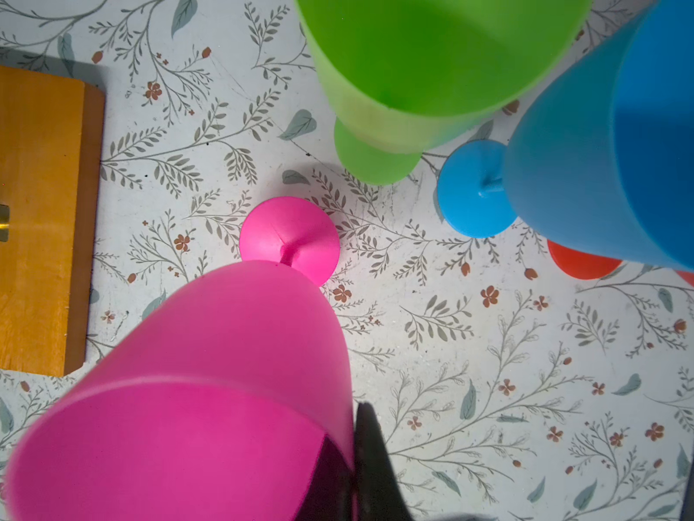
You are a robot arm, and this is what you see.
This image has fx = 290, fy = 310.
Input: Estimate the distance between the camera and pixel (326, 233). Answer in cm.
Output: 22.3
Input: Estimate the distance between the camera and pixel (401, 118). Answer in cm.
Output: 8.1
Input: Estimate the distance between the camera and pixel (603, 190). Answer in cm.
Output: 8.3
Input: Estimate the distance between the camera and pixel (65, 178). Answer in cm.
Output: 22.1
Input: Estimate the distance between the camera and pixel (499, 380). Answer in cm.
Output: 25.8
